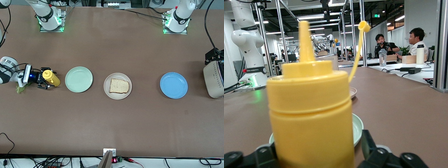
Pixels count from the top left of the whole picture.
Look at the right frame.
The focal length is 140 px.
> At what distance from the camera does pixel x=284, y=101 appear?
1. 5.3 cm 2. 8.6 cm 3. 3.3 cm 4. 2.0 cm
2. 8.6 cm
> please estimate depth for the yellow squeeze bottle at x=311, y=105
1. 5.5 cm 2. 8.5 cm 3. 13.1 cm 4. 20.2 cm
2. 8.5 cm
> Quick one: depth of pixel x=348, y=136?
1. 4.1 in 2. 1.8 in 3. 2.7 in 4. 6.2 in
1. 4.1 in
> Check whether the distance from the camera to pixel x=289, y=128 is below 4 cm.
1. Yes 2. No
2. No
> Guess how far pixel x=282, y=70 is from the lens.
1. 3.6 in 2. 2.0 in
1. 3.6 in
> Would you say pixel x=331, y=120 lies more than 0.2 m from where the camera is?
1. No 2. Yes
1. No
